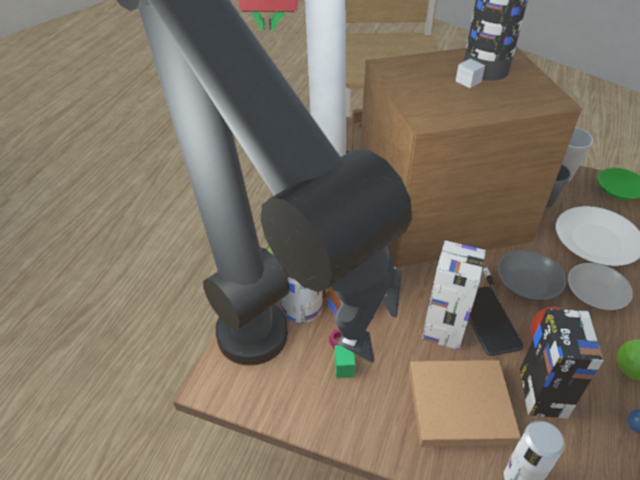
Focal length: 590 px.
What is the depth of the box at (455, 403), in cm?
97.1
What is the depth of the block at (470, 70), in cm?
103.8
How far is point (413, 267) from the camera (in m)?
1.198
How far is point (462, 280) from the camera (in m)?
0.934
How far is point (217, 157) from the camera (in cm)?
79.3
